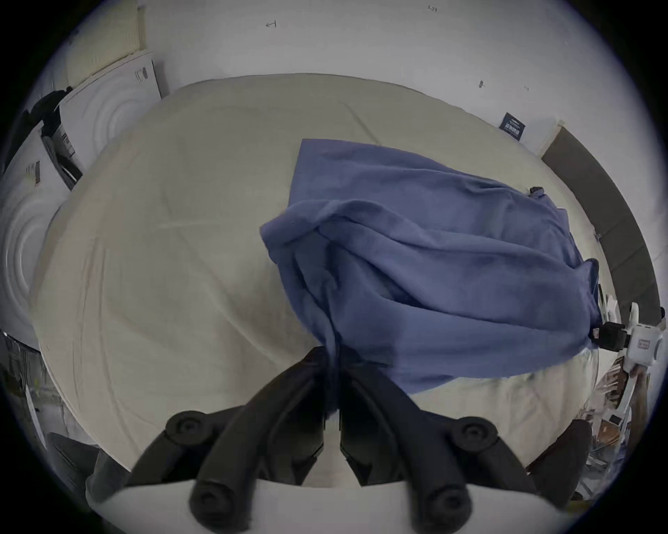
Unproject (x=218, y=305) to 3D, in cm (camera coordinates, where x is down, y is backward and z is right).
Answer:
(2.8, -12.7, -8.5)

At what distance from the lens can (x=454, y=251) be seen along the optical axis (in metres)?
0.163

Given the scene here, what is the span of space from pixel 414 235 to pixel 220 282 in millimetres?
164

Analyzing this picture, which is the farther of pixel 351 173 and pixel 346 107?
pixel 346 107

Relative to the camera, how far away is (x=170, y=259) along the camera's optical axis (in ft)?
0.447

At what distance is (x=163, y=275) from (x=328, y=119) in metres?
0.313

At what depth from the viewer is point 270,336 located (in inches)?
4.90

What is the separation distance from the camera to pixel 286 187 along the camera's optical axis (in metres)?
0.179

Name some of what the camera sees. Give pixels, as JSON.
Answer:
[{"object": "shirt", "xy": [433, 271]}]

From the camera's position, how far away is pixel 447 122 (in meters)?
0.375

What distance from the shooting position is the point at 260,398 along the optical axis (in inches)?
2.37

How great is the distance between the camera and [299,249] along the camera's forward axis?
15.1 cm

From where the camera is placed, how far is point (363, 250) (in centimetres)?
15.5

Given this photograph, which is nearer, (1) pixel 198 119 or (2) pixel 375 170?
(2) pixel 375 170

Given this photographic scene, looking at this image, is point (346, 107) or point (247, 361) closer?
point (247, 361)

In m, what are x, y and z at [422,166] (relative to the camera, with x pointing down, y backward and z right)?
(-0.124, -0.205, 0.107)

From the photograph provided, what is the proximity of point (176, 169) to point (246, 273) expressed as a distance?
20.4 cm

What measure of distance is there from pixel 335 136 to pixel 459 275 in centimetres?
22.9
